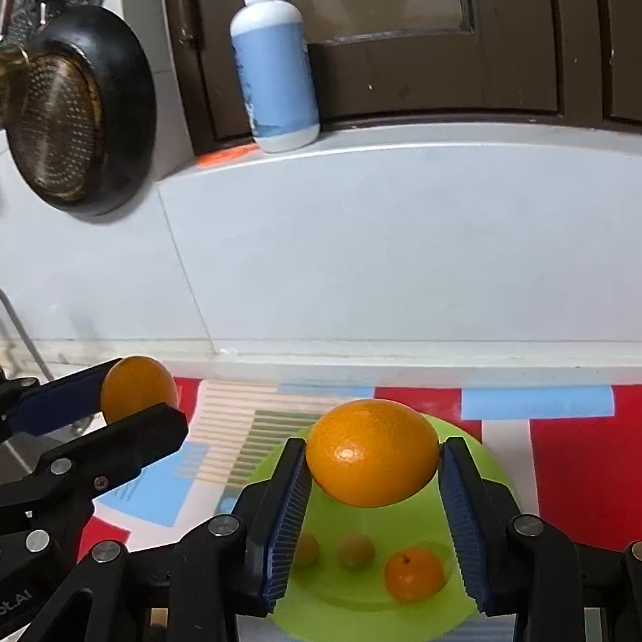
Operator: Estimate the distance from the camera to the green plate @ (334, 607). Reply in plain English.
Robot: Roughly 238 millimetres from the viewpoint.
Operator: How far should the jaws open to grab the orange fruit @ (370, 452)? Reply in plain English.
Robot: Around 35 millimetres, I'd say.
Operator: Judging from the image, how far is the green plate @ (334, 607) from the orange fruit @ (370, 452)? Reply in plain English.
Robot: approx 213 millimetres
